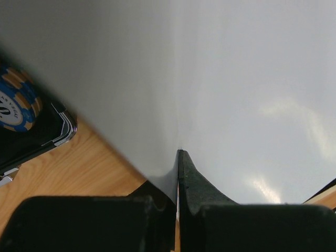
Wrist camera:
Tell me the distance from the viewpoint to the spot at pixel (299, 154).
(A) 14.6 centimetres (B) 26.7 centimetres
(B) 26.7 centimetres
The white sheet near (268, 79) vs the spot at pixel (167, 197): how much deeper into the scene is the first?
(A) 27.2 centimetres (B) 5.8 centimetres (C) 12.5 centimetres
(C) 12.5 centimetres
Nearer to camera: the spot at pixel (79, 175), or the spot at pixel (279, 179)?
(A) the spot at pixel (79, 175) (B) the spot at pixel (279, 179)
(A) the spot at pixel (79, 175)
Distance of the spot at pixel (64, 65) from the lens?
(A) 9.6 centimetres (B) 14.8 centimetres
(B) 14.8 centimetres
